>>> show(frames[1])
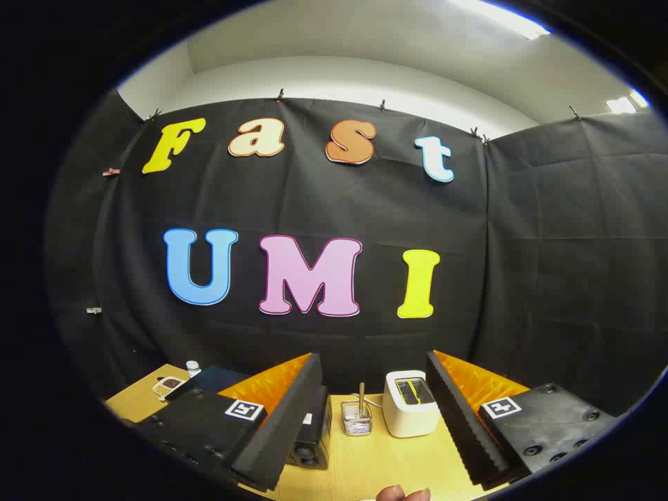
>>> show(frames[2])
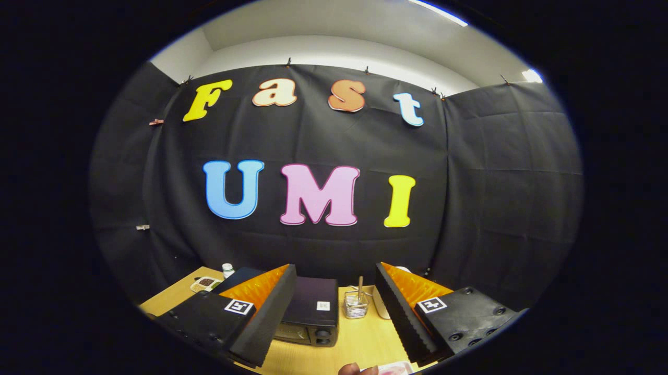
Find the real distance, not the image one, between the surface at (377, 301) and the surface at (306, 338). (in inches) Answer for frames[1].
Somewhere around 11.9 inches.
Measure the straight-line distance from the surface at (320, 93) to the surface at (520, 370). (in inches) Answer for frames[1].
I'd say 68.7 inches.
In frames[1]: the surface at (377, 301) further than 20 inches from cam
yes
